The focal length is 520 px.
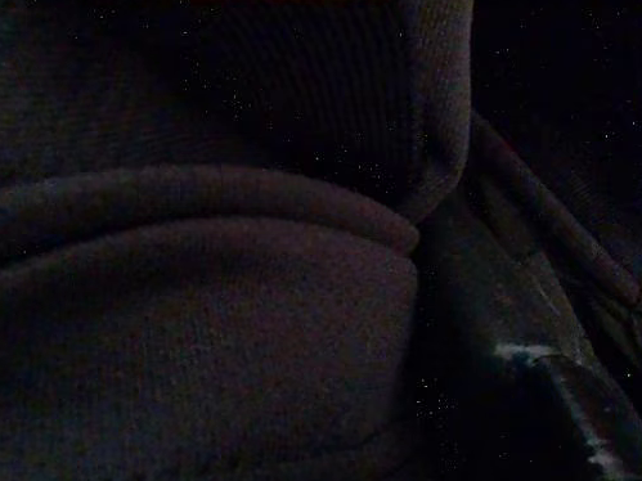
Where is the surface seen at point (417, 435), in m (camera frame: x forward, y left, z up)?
(0.064, -0.012, -0.024)

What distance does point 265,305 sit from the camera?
0.056m

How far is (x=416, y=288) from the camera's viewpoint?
0.218 feet

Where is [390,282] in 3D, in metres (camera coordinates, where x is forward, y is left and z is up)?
(0.063, -0.008, -0.005)

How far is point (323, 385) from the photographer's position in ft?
0.188

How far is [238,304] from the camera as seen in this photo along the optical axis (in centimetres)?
5.5

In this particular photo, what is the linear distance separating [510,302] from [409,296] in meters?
0.012

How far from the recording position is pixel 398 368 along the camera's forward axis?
0.063 meters

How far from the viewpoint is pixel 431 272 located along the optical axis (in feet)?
0.220

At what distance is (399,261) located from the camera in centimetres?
6.4

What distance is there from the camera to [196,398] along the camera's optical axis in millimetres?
53

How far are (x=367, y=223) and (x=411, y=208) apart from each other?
0.012 m

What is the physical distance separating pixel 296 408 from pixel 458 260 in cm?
2.8

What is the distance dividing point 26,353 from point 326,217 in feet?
0.111

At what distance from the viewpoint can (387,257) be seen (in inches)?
2.48

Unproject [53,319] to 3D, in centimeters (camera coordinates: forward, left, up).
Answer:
(5.1, 2.7, -0.8)
